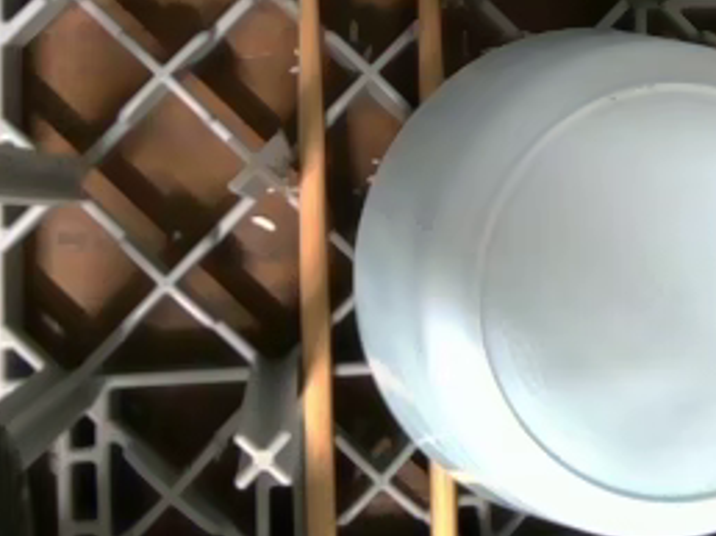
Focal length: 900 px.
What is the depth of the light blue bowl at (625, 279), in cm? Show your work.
Physical span ≈ 9.6 cm
Edges: (575, 527), (671, 42)
Span in pixels = √((671 − 575)² + (527 − 42)²) = 494 px
Distance = focal length × physical span ÷ span in pixels = 900 × 9.6 ÷ 494 = 17.5 cm
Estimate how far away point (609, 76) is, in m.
0.175
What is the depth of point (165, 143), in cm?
25.0
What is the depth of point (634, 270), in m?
0.173
